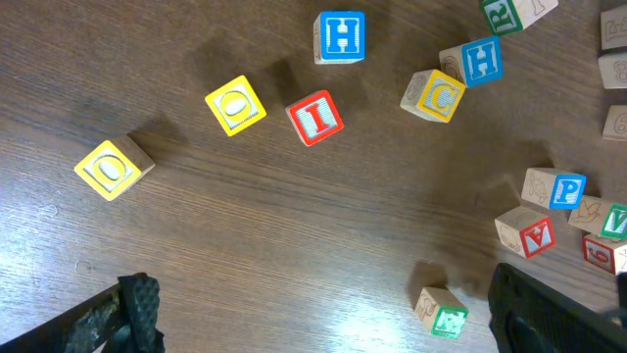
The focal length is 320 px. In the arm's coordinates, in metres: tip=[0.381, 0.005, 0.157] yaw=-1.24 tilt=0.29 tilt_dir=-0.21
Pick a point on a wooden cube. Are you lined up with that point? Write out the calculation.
Wooden cube: pixel (116, 165)
Spot straight below the gripper: (280, 176)
Offset right in the image ≈ -0.111 m
Offset up in the image ≈ 0.017 m
Image right, in the arm's axes = (cos(yaw), sin(yaw)) = (cos(-1.24), sin(-1.24)) = (0.325, -0.946)
Image up, in the arm's axes = (-sin(yaw), cos(yaw)) = (0.946, 0.325)
Move = offset right × image right + offset up × image up = -0.111 × (0.325, -0.946) + 0.017 × (0.946, 0.325) = (-0.020, 0.111) m
New position = tip + move = (0.381, 0.005) + (-0.020, 0.111) = (0.361, 0.116) m
Distance to move = √((-0.020)² + 0.111²) = 0.113 m
Lined up (within 0.02 m)? 0.113 ≥ 0.02, so no
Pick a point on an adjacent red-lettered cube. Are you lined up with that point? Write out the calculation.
Adjacent red-lettered cube: pixel (312, 113)
Spot straight below the gripper: (280, 176)
Offset right in the image ≈ 0.019 m
Offset up in the image ≈ 0.050 m
Image right, in the arm's axes = (cos(yaw), sin(yaw)) = (cos(-1.24), sin(-1.24)) = (0.325, -0.946)
Image up, in the arm's axes = (-sin(yaw), cos(yaw)) = (0.946, 0.325)
Move = offset right × image right + offset up × image up = 0.019 × (0.325, -0.946) + 0.050 × (0.946, 0.325) = (0.053, -0.002) m
New position = tip + move = (0.381, 0.005) + (0.053, -0.002) = (0.434, 0.003) m
Distance to move = √(0.053² + (-0.002)²) = 0.053 m
Lined up (within 0.02 m)? 0.053 ≥ 0.02, so no
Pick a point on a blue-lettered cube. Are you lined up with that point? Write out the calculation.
Blue-lettered cube: pixel (471, 62)
Spot straight below the gripper: (280, 176)
Offset right in the image ≈ 0.137 m
Offset up in the image ≈ 0.088 m
Image right, in the arm's axes = (cos(yaw), sin(yaw)) = (cos(-1.24), sin(-1.24)) = (0.325, -0.946)
Image up, in the arm's axes = (-sin(yaw), cos(yaw)) = (0.946, 0.325)
Move = offset right × image right + offset up × image up = 0.137 × (0.325, -0.946) + 0.088 × (0.946, 0.325) = (0.128, -0.101) m
New position = tip + move = (0.381, 0.005) + (0.128, -0.101) = (0.509, -0.096) m
Distance to move = √(0.128² + (-0.101)²) = 0.163 m
Lined up (within 0.02 m)? 0.163 ≥ 0.02, so no
